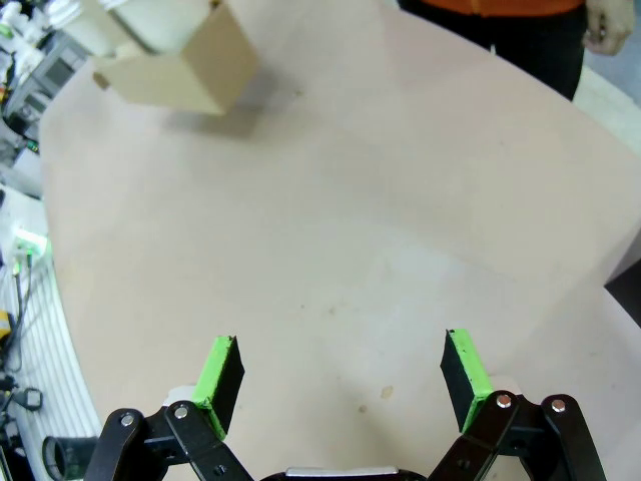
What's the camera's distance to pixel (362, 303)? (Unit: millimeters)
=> 290 mm, roughly.
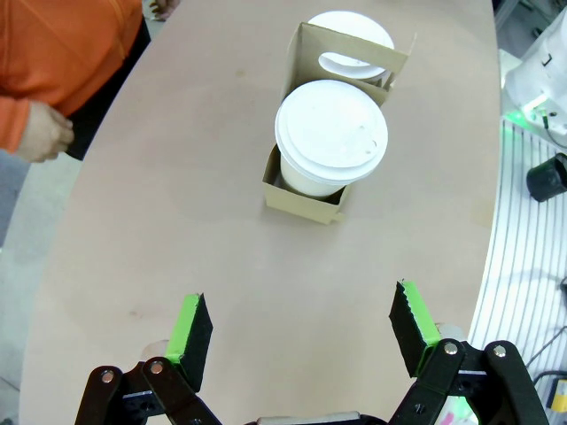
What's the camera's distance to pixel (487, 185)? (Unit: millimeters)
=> 418 mm, roughly.
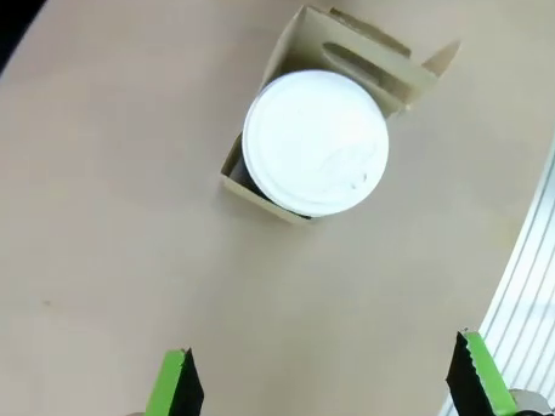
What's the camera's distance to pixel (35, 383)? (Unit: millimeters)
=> 402 mm, roughly.
